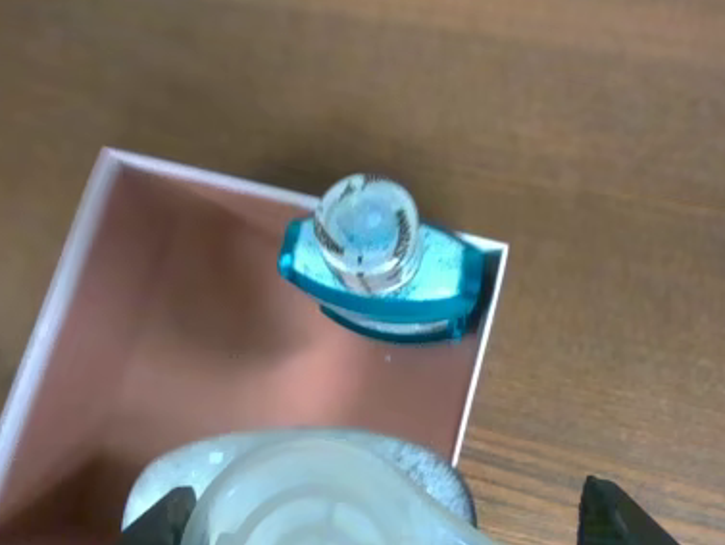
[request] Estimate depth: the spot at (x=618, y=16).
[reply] 387 mm
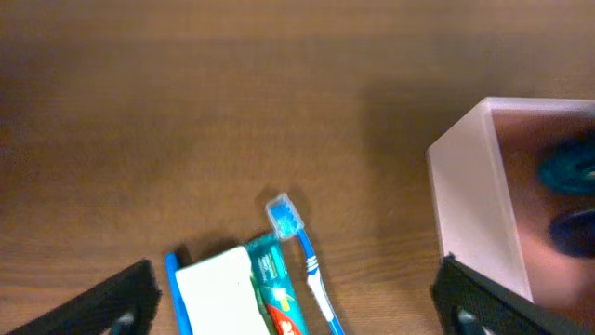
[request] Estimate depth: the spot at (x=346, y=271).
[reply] 267 mm
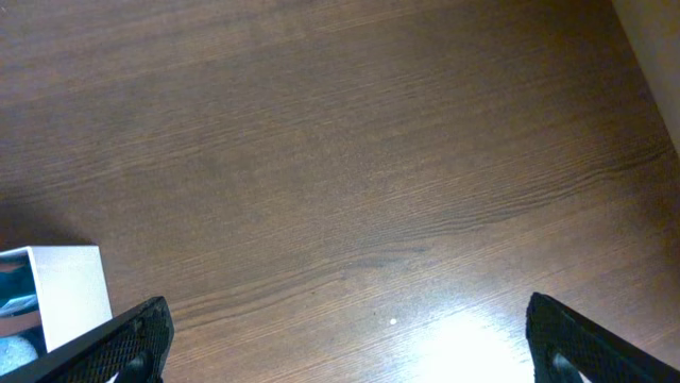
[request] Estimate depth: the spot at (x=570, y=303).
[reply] 399 mm
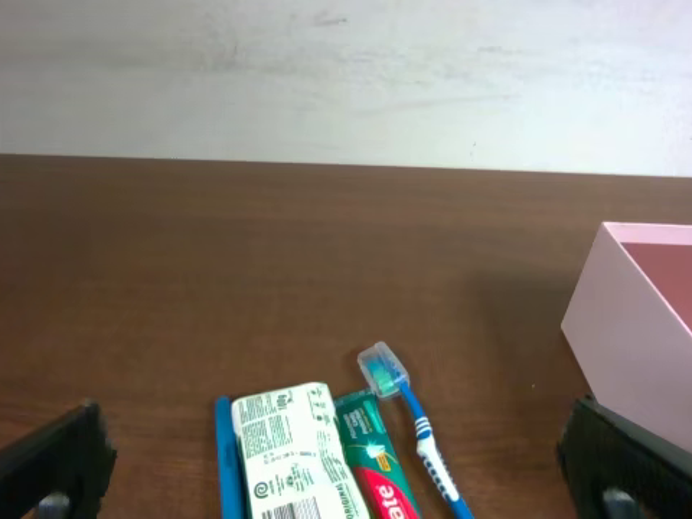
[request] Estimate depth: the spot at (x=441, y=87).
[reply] 553 mm
